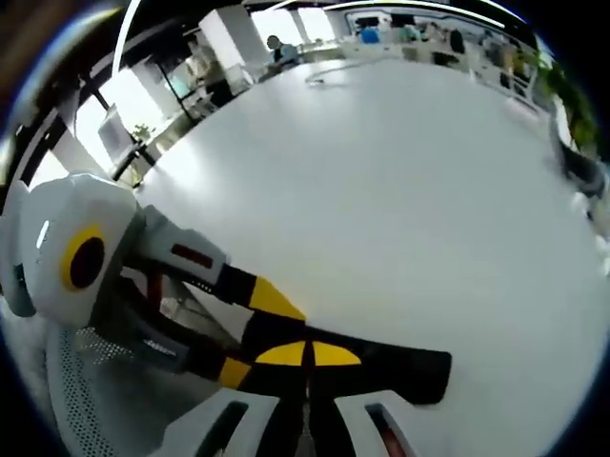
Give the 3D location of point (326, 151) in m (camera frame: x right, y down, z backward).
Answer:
(0.027, -0.127, -0.249)

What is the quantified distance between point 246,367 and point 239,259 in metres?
0.113

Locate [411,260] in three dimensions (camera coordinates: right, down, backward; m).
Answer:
(0.084, 0.011, -0.146)

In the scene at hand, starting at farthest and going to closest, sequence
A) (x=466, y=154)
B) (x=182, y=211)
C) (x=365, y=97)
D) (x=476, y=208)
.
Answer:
(x=365, y=97), (x=182, y=211), (x=466, y=154), (x=476, y=208)

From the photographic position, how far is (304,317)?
13.9 cm

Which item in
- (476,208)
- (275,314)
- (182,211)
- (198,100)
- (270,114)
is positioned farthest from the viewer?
(198,100)

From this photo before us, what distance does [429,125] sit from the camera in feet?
0.752

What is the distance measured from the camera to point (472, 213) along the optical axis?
0.477 feet

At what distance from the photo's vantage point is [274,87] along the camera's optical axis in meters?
0.600

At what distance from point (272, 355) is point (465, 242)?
0.172m

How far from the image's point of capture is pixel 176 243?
100mm

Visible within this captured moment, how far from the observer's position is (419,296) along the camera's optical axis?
13.0 cm

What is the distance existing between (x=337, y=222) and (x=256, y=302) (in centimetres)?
10.6

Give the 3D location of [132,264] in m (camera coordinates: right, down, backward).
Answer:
(-0.108, 0.011, -0.090)

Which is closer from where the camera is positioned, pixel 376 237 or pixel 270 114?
pixel 376 237

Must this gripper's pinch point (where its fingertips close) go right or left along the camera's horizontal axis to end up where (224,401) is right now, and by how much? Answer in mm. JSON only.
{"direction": "left", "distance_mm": 38}

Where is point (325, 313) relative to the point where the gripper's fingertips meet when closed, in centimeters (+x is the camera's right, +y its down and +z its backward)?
(0.3, -0.5, -1.8)

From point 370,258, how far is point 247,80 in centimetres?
360.3

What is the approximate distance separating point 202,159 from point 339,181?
0.344 metres

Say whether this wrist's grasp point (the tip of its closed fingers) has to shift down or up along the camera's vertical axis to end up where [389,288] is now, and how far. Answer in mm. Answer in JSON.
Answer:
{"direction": "up", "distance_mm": 23}

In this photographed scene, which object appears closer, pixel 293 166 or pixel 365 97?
pixel 293 166

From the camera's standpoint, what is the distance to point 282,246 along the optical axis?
189mm

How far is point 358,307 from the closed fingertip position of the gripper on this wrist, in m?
0.031

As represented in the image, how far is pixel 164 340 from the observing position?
8.5 cm

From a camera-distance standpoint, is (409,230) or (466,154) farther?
(466,154)

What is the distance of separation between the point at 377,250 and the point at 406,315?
0.190ft

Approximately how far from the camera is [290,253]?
18.2 centimetres
